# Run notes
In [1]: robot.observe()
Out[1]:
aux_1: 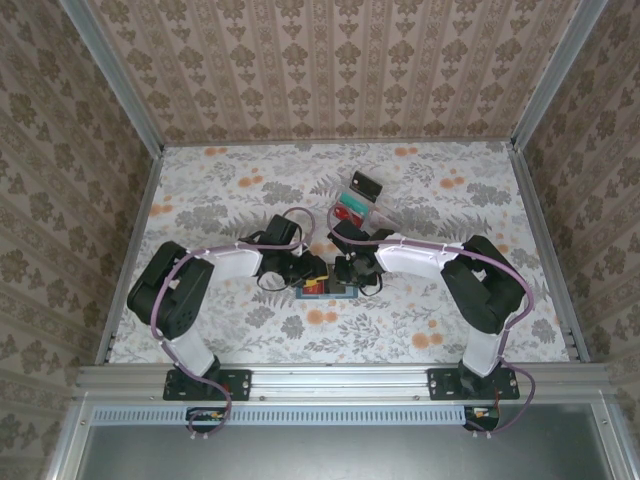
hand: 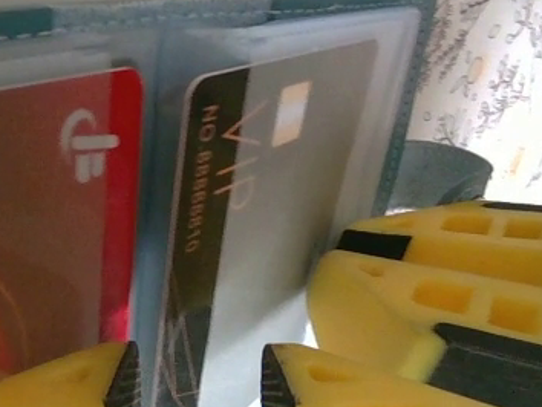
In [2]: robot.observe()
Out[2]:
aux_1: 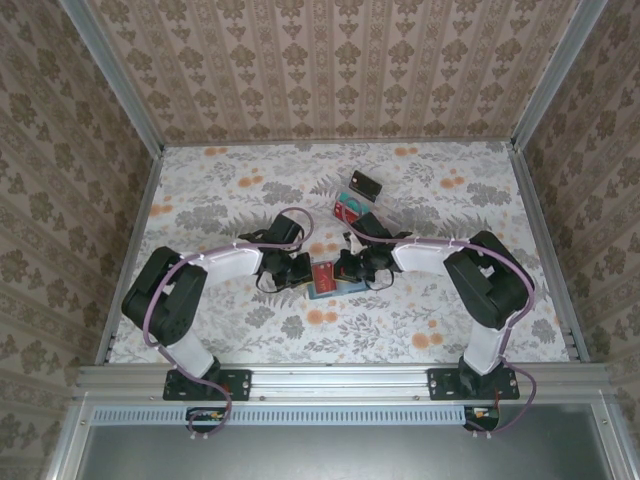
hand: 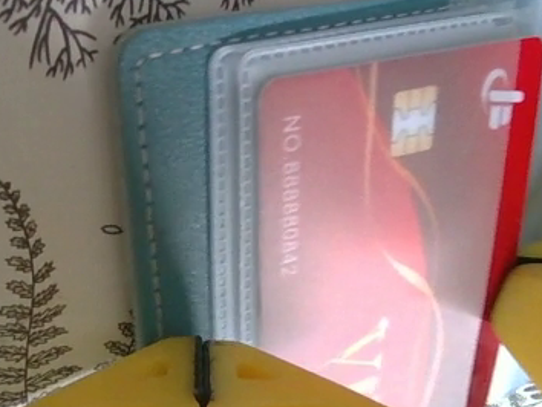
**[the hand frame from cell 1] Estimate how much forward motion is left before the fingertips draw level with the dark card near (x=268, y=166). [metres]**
0.021 meters

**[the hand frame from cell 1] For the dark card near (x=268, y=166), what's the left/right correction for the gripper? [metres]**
Right 0.011 meters

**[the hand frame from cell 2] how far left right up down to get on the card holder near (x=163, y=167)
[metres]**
Left 0.006 meters, up 0.034 meters

